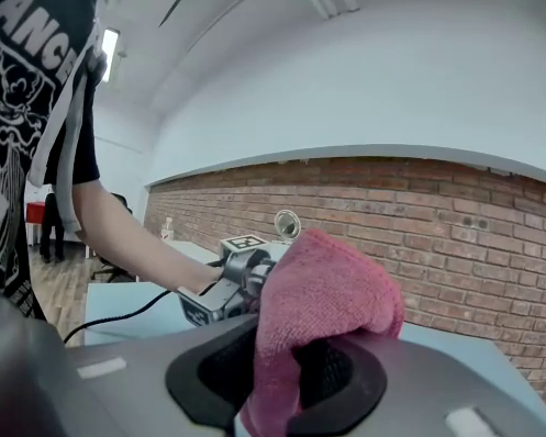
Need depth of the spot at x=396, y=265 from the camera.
21.7 inches
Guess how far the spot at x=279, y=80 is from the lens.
39.3 inches
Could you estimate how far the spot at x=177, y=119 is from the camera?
94.1 inches
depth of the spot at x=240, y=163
44.3 inches
